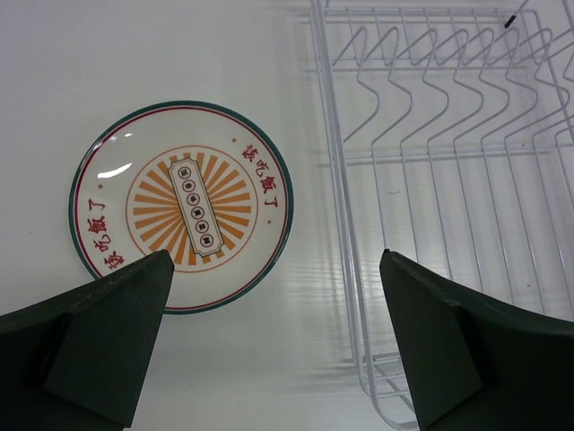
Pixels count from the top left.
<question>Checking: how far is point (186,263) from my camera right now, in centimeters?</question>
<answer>The camera is 32.7 cm from point (186,263).</answer>
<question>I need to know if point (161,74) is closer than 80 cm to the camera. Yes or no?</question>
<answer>Yes</answer>
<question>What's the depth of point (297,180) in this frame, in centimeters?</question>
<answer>Approximately 36.0 cm.</answer>
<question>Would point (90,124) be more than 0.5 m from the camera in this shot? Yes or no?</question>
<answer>No</answer>
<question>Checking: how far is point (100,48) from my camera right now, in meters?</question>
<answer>Estimated at 0.368 m.</answer>
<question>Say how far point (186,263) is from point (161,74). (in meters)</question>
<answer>About 0.201 m.</answer>
